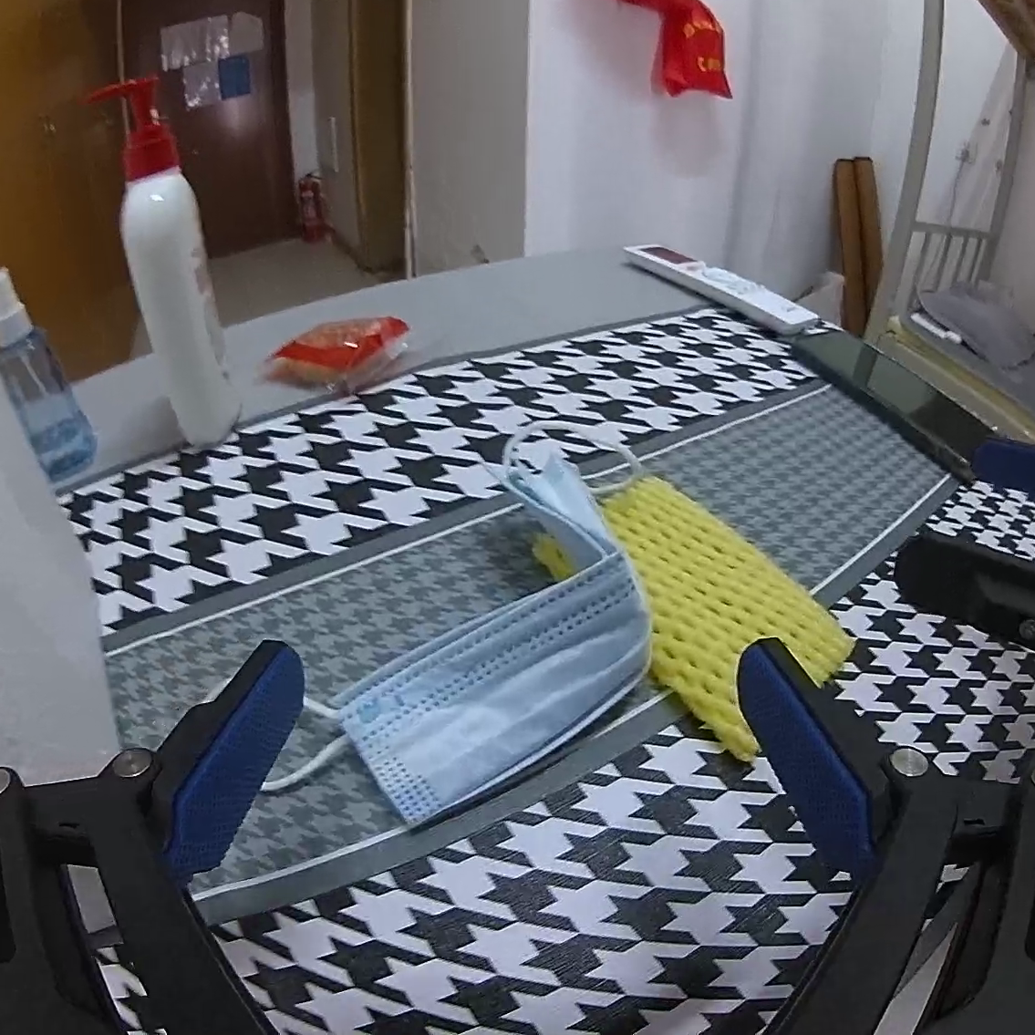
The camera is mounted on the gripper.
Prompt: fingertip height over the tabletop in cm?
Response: 5.3 centimeters

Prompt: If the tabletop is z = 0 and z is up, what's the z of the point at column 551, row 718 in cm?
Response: 1.7 centimeters

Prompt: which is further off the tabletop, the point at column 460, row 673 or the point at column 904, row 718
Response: the point at column 460, row 673

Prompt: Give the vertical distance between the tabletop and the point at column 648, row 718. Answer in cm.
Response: 0.0 centimeters

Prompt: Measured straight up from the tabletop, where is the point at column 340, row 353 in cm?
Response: 2.2 centimeters

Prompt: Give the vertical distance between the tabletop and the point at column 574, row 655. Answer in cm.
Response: 3.0 centimeters

